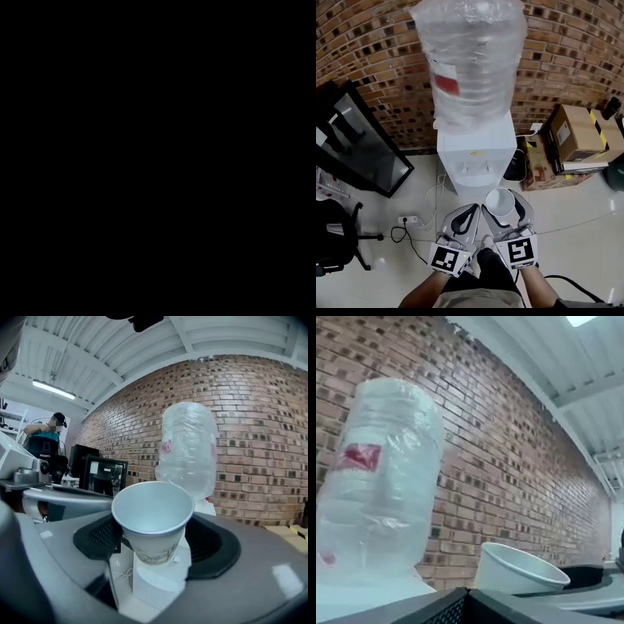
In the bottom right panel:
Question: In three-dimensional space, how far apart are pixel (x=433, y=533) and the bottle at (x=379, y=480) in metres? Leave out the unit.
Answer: 0.50

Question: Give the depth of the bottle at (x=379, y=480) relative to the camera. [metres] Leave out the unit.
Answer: 0.29

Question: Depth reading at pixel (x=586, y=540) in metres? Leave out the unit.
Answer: 2.09

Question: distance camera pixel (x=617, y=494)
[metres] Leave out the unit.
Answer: 3.78

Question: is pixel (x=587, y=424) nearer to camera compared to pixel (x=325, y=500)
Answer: no

